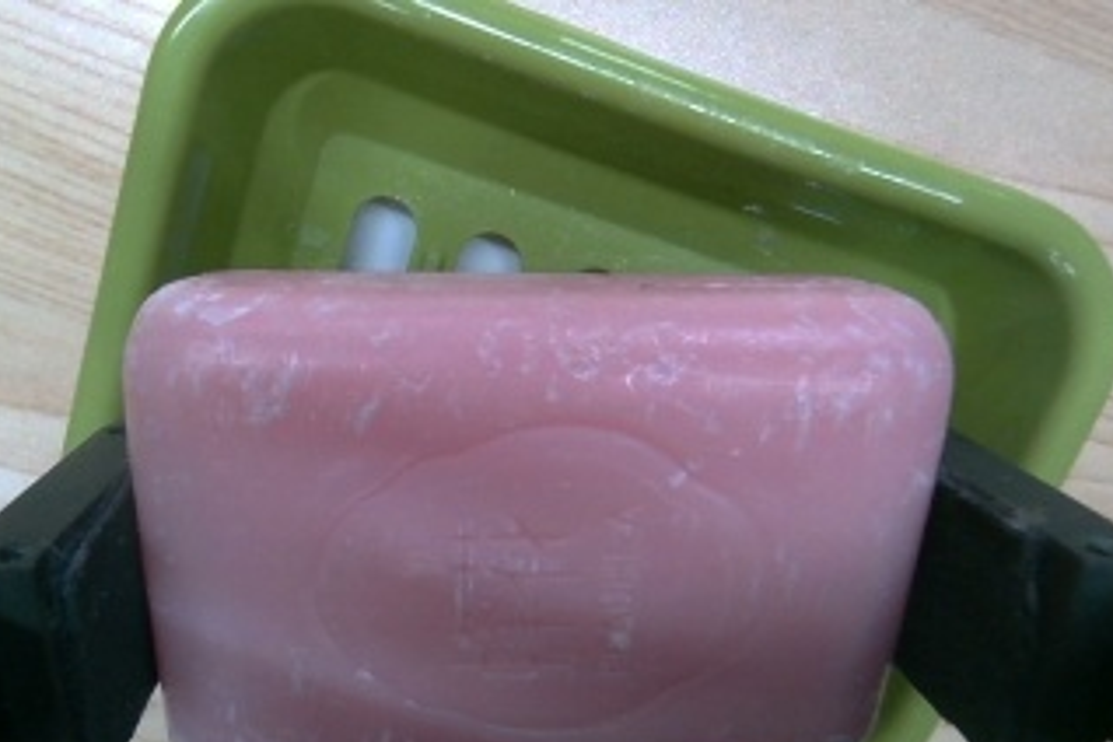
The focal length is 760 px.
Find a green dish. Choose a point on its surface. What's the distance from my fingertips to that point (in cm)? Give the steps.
Where the fingertips would meet: pixel (531, 463), depth ≈ 11.2 cm
Green dish: pixel (1023, 299), depth ≈ 9.9 cm
Ahead = object depth - fingertip depth = 9.9 - 11.2 = -1.3 cm
Right of the fingertips ≈ 6.4 cm
Down from the fingertips ≈ -2.2 cm
Total distance = sqrt(ahead^2 + right^2 + down^2) = sqrt((-1.3)^2 + 6.4^2 + (-2.2)^2) = 6.9 cm
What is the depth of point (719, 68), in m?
0.123
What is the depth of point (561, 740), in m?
0.070
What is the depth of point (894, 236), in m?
0.100
